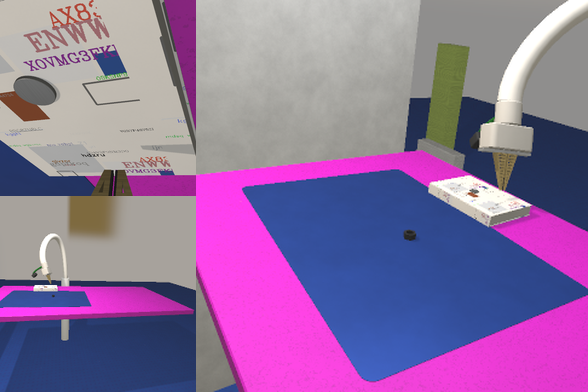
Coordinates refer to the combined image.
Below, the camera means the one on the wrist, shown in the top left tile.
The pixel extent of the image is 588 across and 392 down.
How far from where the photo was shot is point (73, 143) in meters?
0.161

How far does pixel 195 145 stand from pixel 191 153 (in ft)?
0.078

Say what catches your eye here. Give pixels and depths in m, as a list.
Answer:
- coin [35, 90]: 0.121 m
- book [88, 78]: 0.110 m

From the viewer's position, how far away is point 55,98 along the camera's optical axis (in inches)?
4.87

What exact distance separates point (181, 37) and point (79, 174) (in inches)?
5.37

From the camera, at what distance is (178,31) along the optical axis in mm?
109

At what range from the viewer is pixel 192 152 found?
0.143 m

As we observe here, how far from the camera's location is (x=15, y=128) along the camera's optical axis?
159 mm

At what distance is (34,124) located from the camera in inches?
5.93

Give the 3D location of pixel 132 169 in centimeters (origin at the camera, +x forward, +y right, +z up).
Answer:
(17.7, 2.4, -5.0)

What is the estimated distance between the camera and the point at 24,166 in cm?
27.2

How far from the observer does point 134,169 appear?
17.6cm

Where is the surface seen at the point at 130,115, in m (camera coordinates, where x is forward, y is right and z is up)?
(0.125, 0.016, -0.009)
